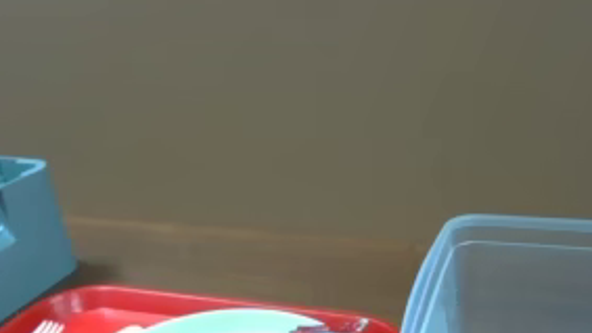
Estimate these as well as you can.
(1) what depth is point <210, 103> at
I need it in centimetres. Roughly is fine.
Solution: 65
(2) What's the camera depth reading for point <208, 237> (centimetres)? Roughly is fine.
Solution: 67
(3) What's the distance to point <36, 143> from the camera position (centimetres)? Roughly is fine.
Solution: 75
(4) In this image, is point <44, 143> over 160cm away from the camera? Answer yes or no.
Solution: No.
(5) Estimate the distance between the camera and point <162, 306>. I need it in centimetres. Roughly is fine.
Solution: 53
(6) Say the depth of point <38, 273>. I need it in centimetres. Roughly is fine.
Solution: 57
(7) Calculate the distance from point <208, 237> to point <162, 306>. I need it in centimetres. Roughly is fine.
Solution: 15
(8) camera to point <503, 172> distance pls
I need it in centimetres. Roughly is fine.
Solution: 57
